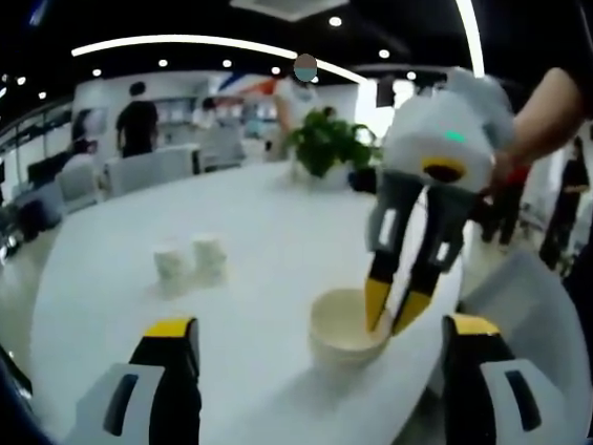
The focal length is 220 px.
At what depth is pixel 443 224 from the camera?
5.79 inches

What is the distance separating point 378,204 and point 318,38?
480.3 centimetres

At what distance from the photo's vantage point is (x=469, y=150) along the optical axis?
88 millimetres

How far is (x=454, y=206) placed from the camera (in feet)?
0.47

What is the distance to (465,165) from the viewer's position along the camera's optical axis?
9.5cm

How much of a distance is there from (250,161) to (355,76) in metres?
4.33

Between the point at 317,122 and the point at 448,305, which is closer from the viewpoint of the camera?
the point at 448,305

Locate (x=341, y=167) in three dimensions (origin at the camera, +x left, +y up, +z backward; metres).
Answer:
(-0.175, 0.216, -0.844)

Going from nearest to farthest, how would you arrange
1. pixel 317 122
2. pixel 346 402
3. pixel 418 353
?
pixel 346 402 < pixel 418 353 < pixel 317 122

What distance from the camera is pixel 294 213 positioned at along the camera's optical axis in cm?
66.9

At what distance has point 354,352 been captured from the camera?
15.5 cm

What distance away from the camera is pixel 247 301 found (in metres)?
0.34

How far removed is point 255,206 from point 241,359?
53.3 centimetres

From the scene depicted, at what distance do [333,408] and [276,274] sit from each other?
0.858ft

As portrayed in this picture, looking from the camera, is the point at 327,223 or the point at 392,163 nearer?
the point at 392,163

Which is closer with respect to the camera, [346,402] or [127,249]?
[346,402]

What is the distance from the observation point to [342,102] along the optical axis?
554.4 centimetres

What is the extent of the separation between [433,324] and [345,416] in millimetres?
201

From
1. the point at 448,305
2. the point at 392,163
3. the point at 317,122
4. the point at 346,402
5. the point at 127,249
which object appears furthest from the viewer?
the point at 317,122

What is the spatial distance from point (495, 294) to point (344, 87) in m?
6.50

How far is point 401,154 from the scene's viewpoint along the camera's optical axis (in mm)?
119

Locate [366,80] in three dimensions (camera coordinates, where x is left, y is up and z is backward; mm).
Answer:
(-1792, 3812, -4875)

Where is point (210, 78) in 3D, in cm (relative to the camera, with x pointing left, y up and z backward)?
(208.9, 335.5, -416.2)
